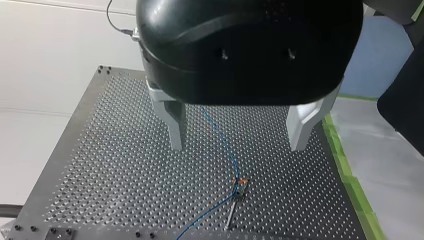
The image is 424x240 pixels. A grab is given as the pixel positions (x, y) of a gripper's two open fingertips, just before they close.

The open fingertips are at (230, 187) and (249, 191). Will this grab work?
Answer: Yes

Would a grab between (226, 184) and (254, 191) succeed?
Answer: Yes

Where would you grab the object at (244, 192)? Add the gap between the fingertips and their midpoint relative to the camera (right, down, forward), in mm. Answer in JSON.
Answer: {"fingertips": [[225, 183], [253, 198]], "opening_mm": 65, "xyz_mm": [49, 125, 616]}

